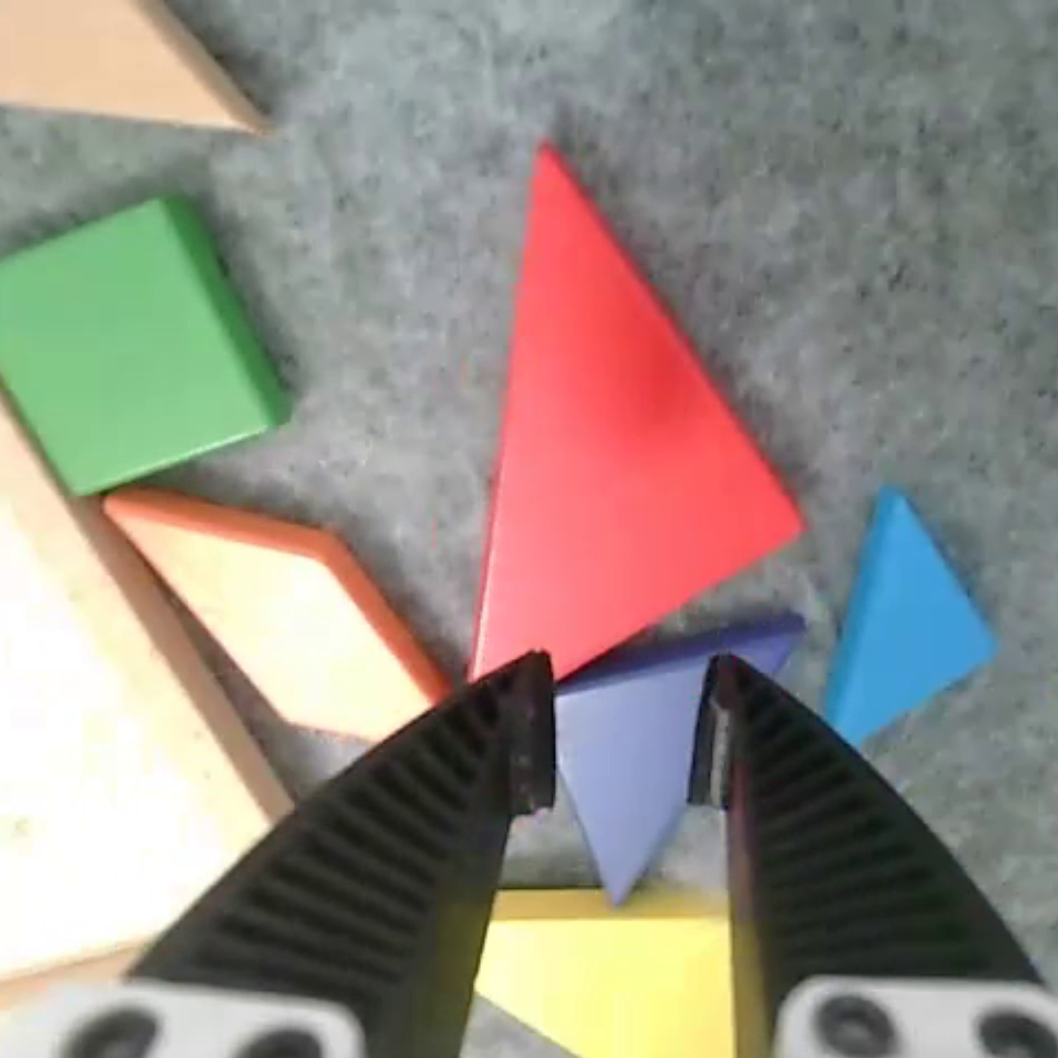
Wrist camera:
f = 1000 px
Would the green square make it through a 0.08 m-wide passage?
Yes.

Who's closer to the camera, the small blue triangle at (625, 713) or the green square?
The green square.

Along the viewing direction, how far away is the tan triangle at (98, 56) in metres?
0.134 m.

